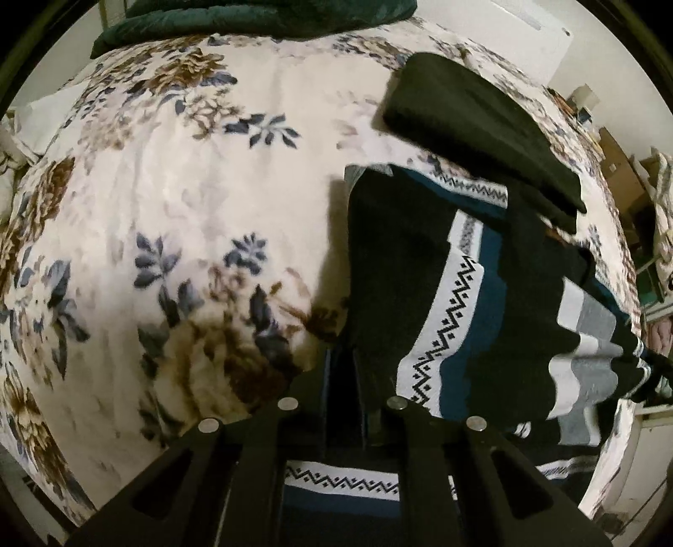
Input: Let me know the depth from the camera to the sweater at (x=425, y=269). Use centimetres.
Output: 15 cm
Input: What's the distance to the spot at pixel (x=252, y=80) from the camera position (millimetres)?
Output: 250 mm
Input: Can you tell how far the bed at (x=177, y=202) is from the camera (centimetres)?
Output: 18 cm
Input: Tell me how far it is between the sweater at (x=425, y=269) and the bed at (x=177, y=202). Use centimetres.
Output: 20 cm
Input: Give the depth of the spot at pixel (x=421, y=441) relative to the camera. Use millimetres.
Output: 56 mm
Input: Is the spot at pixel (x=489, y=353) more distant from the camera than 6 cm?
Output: yes
